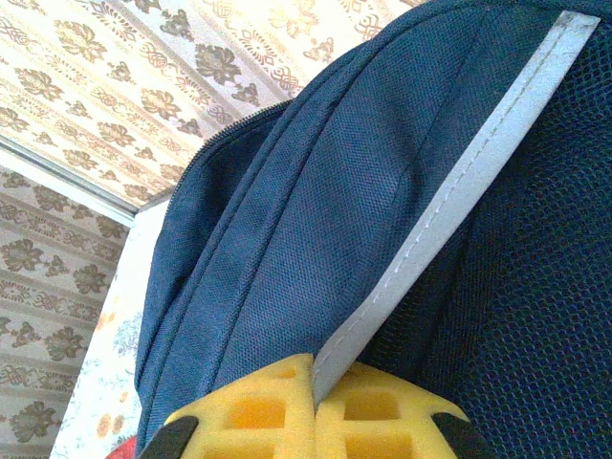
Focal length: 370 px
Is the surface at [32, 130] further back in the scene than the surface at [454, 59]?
Yes.

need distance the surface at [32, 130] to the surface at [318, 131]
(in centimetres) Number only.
81.3

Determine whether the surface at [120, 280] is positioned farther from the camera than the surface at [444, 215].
Yes.

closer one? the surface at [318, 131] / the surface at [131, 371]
surface at [318, 131]

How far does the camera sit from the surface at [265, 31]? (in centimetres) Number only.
49.1

